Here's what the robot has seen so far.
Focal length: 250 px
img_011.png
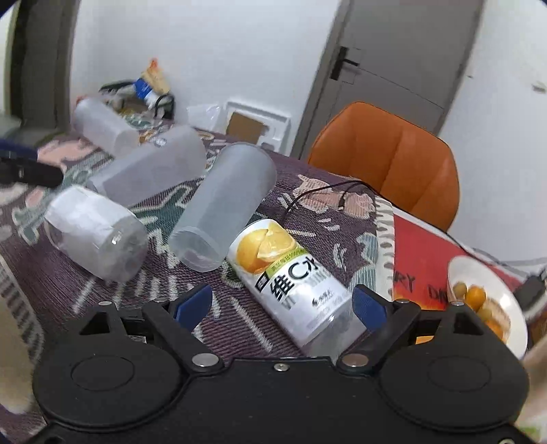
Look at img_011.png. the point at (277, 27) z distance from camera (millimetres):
1270
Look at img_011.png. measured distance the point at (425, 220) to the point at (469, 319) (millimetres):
680
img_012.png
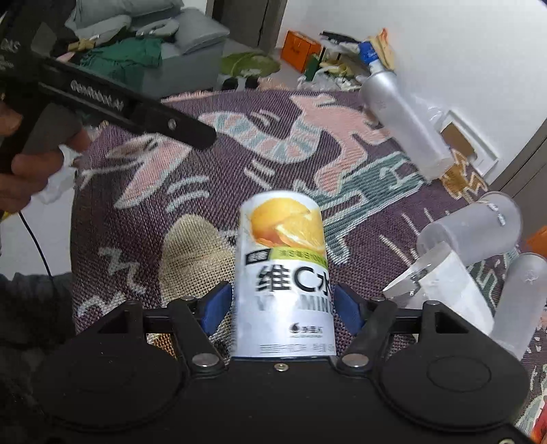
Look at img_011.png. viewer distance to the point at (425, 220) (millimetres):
650
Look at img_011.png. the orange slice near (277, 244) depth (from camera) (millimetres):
207
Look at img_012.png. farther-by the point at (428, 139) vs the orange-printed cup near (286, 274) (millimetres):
164
